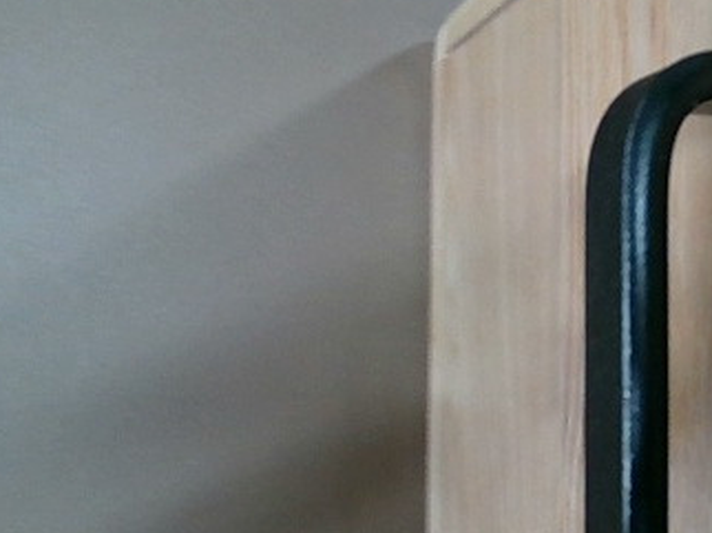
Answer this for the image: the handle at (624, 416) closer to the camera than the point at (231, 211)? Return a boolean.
true
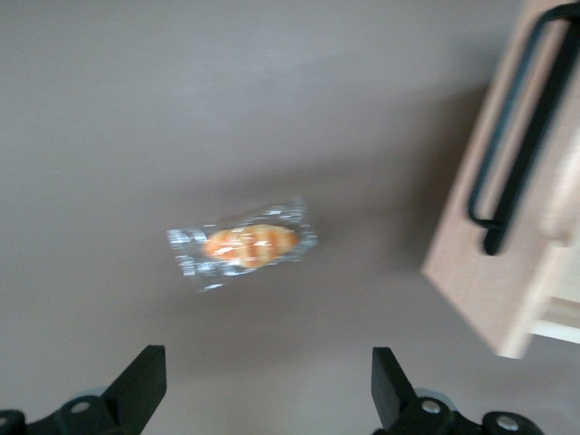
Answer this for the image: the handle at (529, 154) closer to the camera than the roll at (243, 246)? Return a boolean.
true
